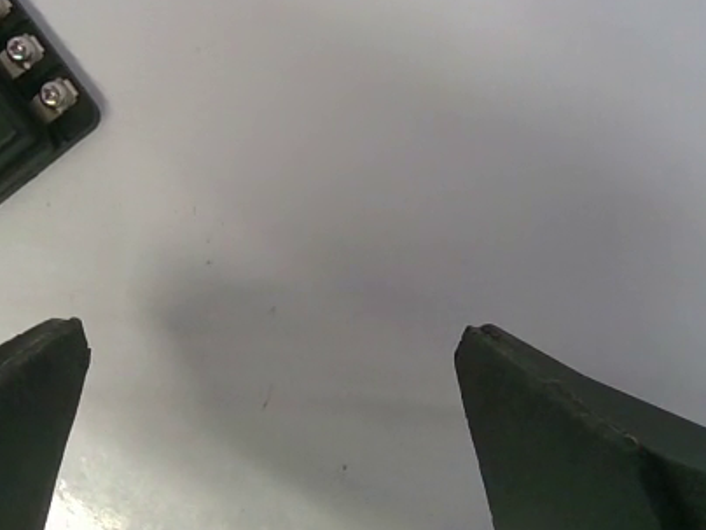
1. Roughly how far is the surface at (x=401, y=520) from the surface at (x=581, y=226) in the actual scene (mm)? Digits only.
86
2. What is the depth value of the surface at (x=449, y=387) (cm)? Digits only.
17.4
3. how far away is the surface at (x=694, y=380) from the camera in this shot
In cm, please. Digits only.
17.6
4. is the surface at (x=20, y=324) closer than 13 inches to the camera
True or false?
true
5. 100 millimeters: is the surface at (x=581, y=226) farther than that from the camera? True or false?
true
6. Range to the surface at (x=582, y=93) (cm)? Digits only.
17.8
